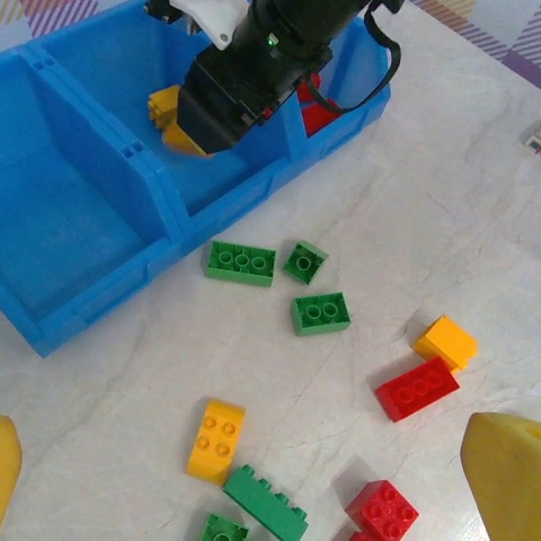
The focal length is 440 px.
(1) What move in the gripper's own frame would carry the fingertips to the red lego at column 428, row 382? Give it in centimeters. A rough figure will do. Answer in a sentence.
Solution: Move the gripper 17 cm right, 18 cm down and 23 cm forward.
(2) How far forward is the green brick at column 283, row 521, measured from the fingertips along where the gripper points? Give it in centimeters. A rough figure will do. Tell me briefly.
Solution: The green brick at column 283, row 521: 14 cm.
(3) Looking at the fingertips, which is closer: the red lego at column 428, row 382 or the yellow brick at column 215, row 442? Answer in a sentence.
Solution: The yellow brick is nearest.
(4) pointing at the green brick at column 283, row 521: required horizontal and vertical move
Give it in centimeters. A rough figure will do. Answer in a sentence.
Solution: Translate 3 cm right and 22 cm down.
